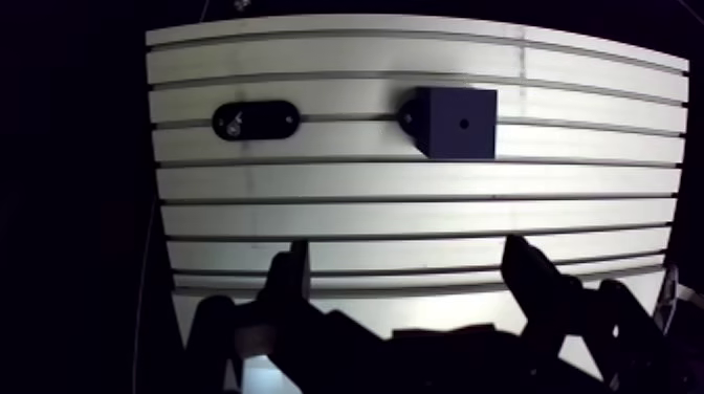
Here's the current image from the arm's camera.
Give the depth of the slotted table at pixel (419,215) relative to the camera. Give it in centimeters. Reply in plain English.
It's about 50.0 cm away.

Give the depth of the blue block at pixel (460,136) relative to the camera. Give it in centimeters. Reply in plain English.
It's about 40.1 cm away.

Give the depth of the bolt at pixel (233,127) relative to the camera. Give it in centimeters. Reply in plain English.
It's about 42.0 cm away.

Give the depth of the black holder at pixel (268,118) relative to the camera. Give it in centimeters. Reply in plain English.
It's about 45.3 cm away.

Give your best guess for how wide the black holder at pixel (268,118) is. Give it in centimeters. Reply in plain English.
4.6 cm, roughly.

